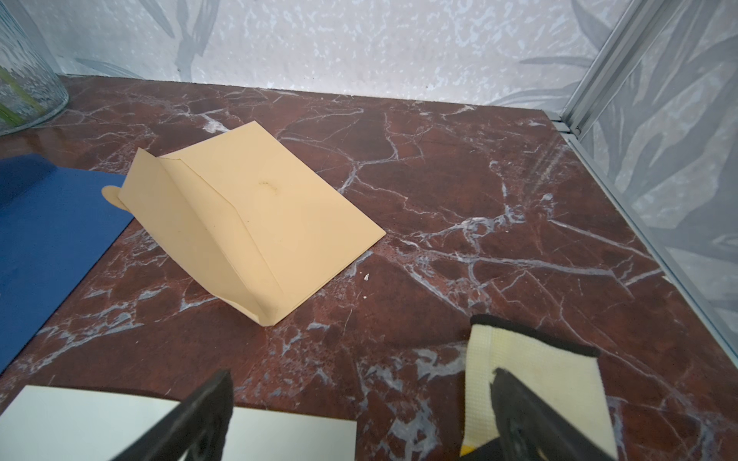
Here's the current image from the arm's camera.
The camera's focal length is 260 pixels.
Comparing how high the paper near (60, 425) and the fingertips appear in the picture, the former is lower.
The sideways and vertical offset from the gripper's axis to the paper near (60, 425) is 15.7 centimeters to the left and 5.6 centimeters down.
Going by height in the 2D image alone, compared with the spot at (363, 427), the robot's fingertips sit higher.
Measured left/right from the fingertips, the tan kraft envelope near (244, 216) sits 10.2 centimeters to the left.
